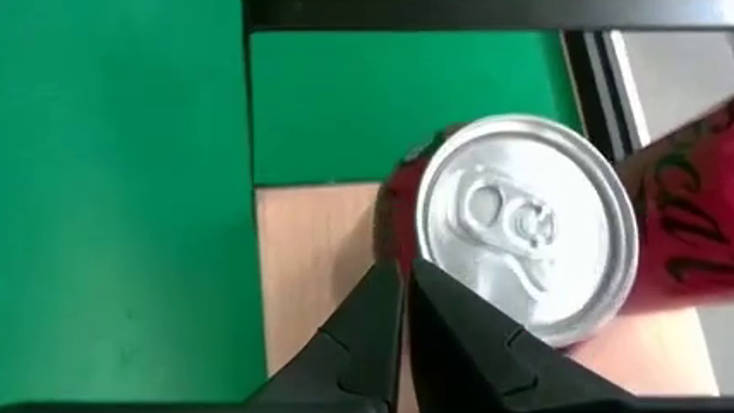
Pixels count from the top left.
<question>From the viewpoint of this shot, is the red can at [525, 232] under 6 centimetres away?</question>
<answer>nope</answer>
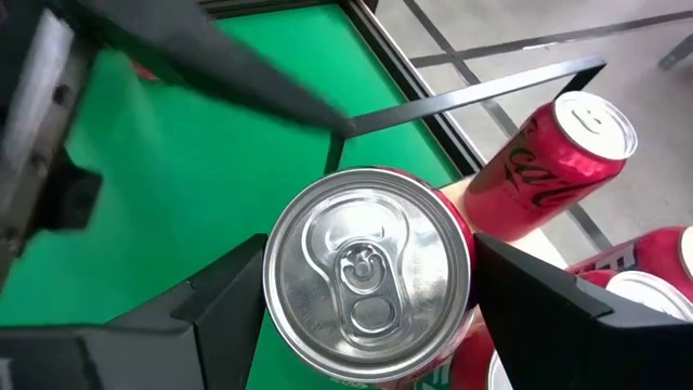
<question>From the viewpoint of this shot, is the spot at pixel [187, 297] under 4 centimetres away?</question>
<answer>nope</answer>
